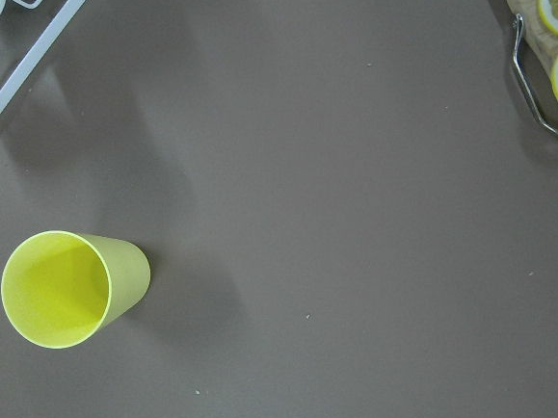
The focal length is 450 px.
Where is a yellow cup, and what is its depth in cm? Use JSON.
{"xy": [69, 283], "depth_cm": 35.0}
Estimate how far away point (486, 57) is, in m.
0.350
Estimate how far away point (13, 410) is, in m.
0.374
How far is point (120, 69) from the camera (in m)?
0.376
